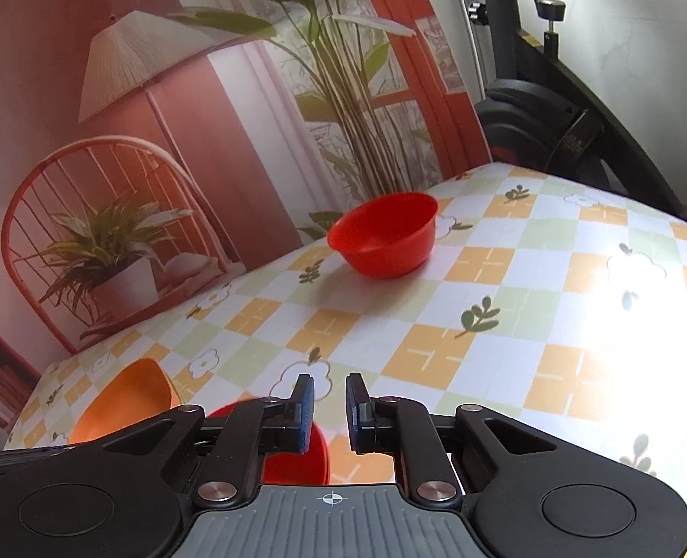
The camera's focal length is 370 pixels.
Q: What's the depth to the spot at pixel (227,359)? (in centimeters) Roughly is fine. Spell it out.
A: thirty-seven centimetres
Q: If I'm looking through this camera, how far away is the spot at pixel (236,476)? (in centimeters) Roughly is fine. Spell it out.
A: six centimetres
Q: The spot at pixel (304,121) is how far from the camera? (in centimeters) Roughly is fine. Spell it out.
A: fifty-eight centimetres
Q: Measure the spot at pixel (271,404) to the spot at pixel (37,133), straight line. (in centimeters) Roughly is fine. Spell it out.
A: sixty-four centimetres
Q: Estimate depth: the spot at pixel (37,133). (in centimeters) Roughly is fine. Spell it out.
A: forty-two centimetres
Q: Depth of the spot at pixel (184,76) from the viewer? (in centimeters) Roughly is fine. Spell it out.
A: forty-eight centimetres
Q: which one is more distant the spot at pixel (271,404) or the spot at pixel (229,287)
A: the spot at pixel (229,287)
